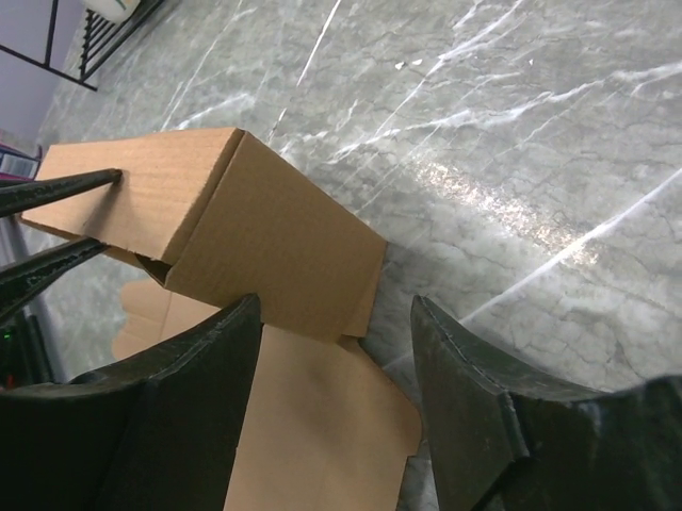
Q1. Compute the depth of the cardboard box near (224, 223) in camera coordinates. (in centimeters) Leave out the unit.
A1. 13.1

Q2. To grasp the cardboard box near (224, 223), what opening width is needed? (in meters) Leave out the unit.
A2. 0.053

